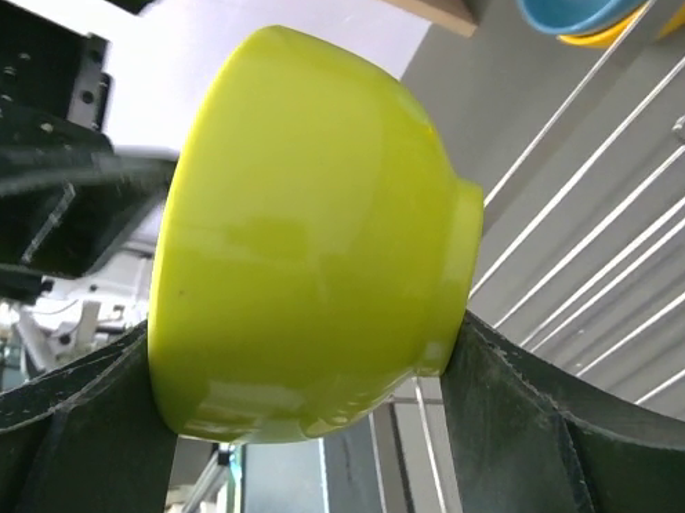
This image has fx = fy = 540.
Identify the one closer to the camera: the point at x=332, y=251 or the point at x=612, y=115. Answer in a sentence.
It looks like the point at x=332, y=251 is nearer.
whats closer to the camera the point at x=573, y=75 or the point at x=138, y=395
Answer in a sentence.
That's the point at x=138, y=395.
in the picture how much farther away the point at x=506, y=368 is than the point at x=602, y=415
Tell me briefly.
2 cm, approximately.
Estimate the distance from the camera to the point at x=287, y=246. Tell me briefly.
About 10 cm.
